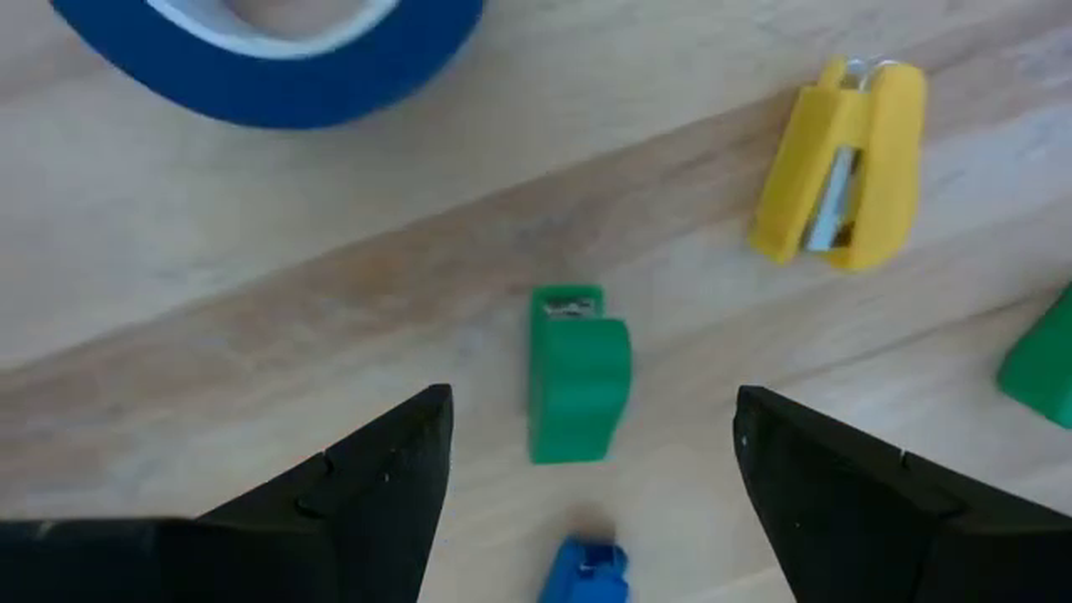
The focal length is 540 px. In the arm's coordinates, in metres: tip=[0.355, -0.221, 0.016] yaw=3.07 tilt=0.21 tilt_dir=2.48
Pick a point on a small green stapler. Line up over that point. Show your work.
Small green stapler: at (577, 372)
Where the gripper would land: (590, 401)
Gap right in the image ≈ -0.002 m
Gap up in the image ≈ 0.007 m
Image right, in the arm's axes = (cos(yaw), sin(yaw)) = (cos(3.07), sin(3.07)) = (-0.997, 0.072)
Image up, in the arm's axes = (-sin(yaw), cos(yaw)) = (-0.072, -0.997)
Move = gap right × image right + gap up × image up = -0.002 × (-0.997, 0.072) + 0.007 × (-0.072, -0.997) = (0.001, -0.007) m
Target = tip + move = (0.355, -0.221) + (0.001, -0.007) = (0.356, -0.228) m
Length of the move = √(0.001² + (-0.007)²) = 0.007 m
Lined up before moving (within 0.02 m)? 0.007 < 0.02, so yes
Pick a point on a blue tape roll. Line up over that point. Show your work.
Blue tape roll: at (263, 57)
Where the gripper would land: (590, 401)
Gap right in the image ≈ -0.049 m
Gap up in the image ≈ 0.064 m
Image right, in the arm's axes = (cos(yaw), sin(yaw)) = (cos(3.07), sin(3.07)) = (-0.997, 0.072)
Image up, in the arm's axes = (-sin(yaw), cos(yaw)) = (-0.072, -0.997)
Move = gap right × image right + gap up × image up = -0.049 × (-0.997, 0.072) + 0.064 × (-0.072, -0.997) = (0.044, -0.067) m
Target = tip + move = (0.355, -0.221) + (0.044, -0.067) = (0.399, -0.288) m
Length of the move = √(0.044² + (-0.067)²) = 0.080 m
Lined up before moving (within 0.02 m)? 0.080 ≥ 0.02, so no
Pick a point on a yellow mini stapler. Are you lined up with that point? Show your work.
Yellow mini stapler: at (838, 163)
Where the gripper would land: (590, 401)
Gap right in the image ≈ 0.053 m
Gap up in the image ≈ 0.043 m
Image right, in the arm's axes = (cos(yaw), sin(yaw)) = (cos(3.07), sin(3.07)) = (-0.997, 0.072)
Image up, in the arm's axes = (-sin(yaw), cos(yaw)) = (-0.072, -0.997)
Move = gap right × image right + gap up × image up = 0.053 × (-0.997, 0.072) + 0.043 × (-0.072, -0.997) = (-0.056, -0.039) m
Target = tip + move = (0.355, -0.221) + (-0.056, -0.039) = (0.299, -0.260) m
Length of the move = √((-0.056)² + (-0.039)²) = 0.068 m
Lined up (within 0.02 m)? 0.068 ≥ 0.02, so no
